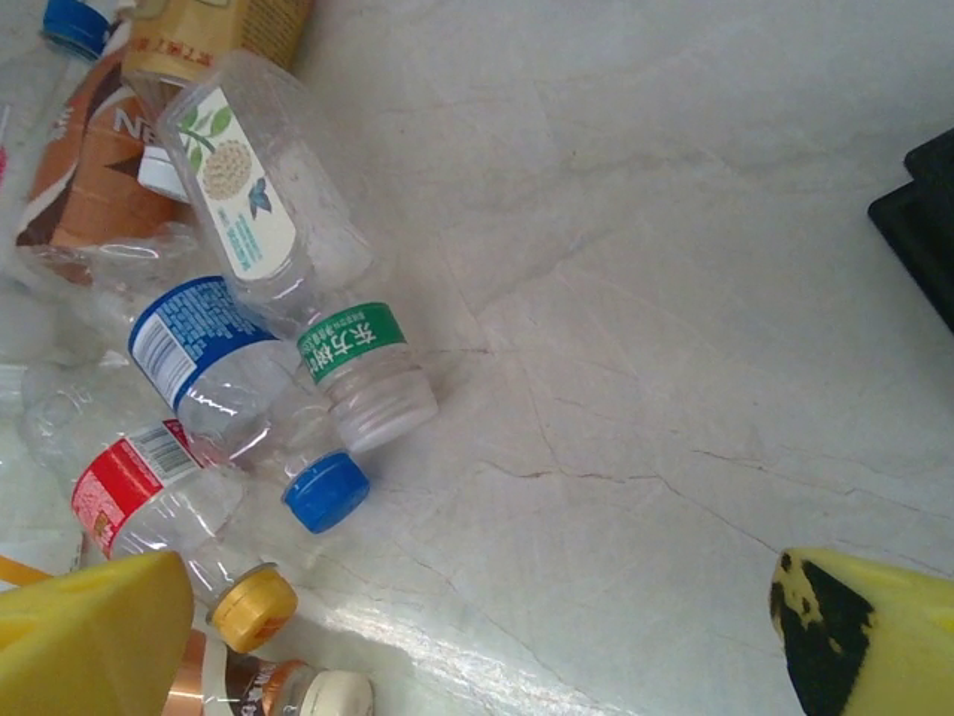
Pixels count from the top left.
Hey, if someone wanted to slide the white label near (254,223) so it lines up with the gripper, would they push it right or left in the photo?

right

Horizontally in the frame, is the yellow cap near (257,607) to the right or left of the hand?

left

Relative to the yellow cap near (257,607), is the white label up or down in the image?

up

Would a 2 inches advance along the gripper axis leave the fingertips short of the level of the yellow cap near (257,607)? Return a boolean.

true

